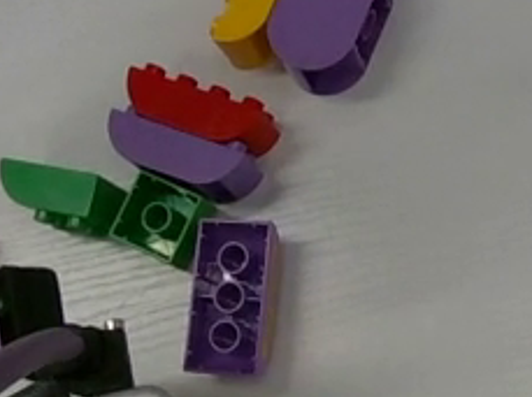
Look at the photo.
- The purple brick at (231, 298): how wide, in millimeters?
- 33 mm
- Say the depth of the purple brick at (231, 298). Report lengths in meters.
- 0.382 m
